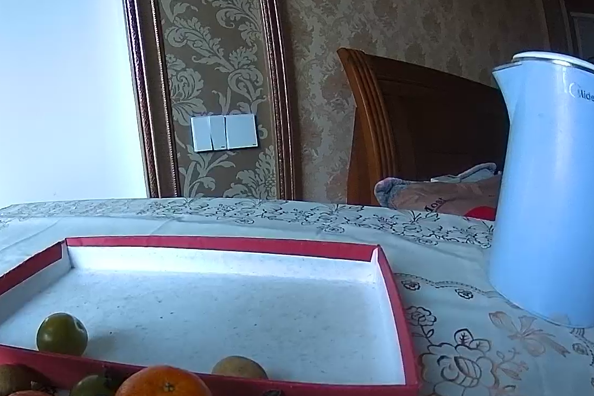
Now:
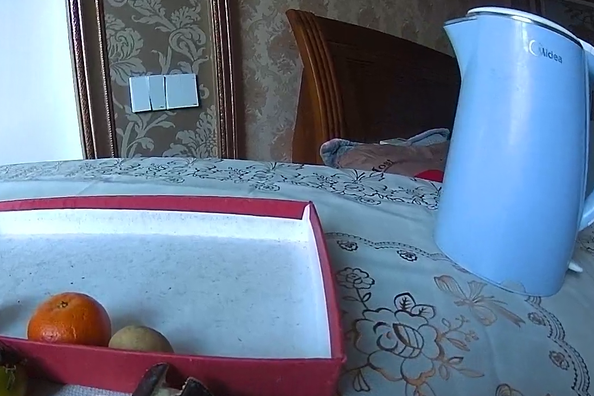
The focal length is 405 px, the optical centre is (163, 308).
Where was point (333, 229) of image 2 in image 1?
[397, 269]
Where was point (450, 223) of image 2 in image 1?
[502, 261]
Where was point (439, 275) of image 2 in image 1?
[493, 311]
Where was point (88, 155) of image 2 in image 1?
[152, 193]
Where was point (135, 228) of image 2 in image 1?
[216, 268]
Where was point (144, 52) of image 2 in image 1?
[205, 92]
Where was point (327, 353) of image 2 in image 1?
[402, 382]
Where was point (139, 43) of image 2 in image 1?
[200, 84]
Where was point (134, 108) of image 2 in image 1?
[196, 148]
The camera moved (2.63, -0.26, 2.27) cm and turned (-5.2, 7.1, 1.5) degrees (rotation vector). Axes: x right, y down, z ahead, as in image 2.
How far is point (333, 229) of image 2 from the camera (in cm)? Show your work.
Match in image 1: (397, 269)
Lens distortion: too large to triangulate
Estimated depth ≈ 34.0 cm
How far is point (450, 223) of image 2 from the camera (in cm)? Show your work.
Match in image 1: (502, 261)
Lens distortion: too large to triangulate
Estimated depth ≈ 28.3 cm
